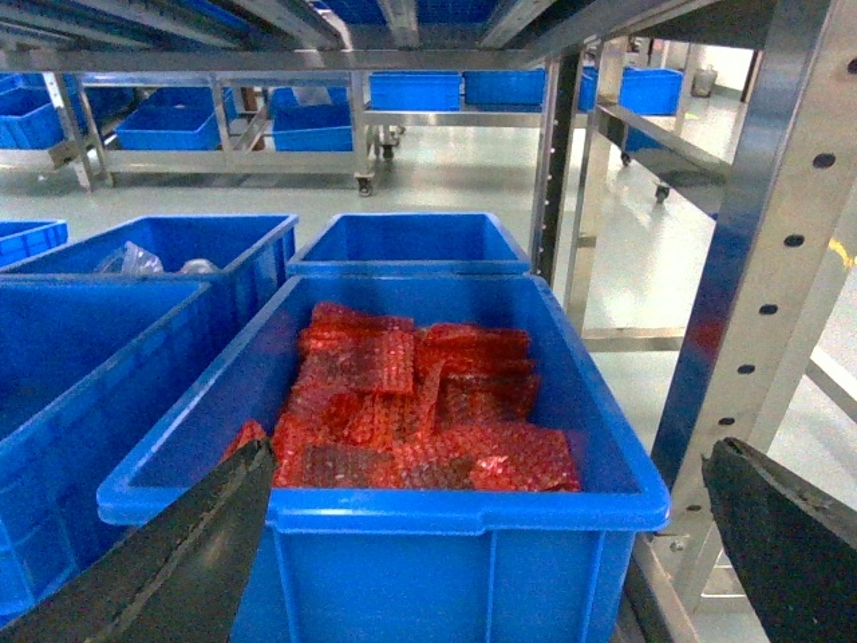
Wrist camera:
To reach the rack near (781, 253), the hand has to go right.
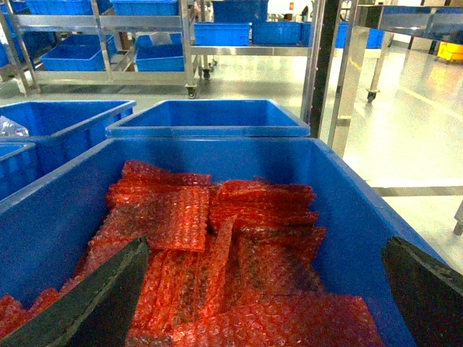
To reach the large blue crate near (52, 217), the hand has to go left.
